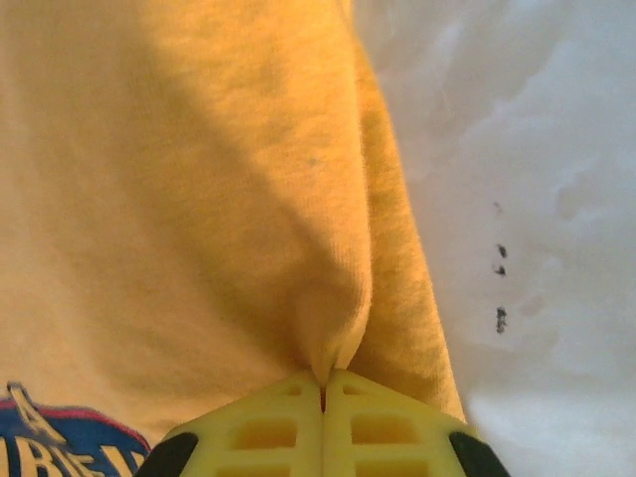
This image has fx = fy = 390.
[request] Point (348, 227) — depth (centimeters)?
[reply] 8.0 centimeters
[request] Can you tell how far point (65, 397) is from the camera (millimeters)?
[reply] 116 millimeters
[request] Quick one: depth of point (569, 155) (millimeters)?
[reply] 73 millimeters
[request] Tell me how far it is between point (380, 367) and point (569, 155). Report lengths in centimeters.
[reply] 5.8 centimeters
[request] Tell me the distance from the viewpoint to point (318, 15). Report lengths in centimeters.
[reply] 7.7 centimeters
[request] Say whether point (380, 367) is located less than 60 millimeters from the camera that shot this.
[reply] no
